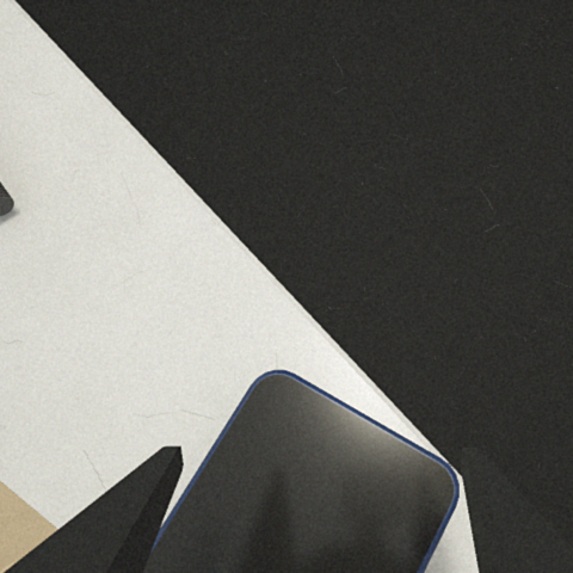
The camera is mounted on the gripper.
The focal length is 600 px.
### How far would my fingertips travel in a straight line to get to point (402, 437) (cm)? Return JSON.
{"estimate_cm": 7.0}

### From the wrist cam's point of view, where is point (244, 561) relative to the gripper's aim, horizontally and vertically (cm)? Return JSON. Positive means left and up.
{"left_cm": 2.7, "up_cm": -6.2}

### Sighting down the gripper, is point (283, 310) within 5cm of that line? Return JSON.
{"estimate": true}

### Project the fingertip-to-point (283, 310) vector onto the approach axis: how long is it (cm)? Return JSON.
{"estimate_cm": 9.0}

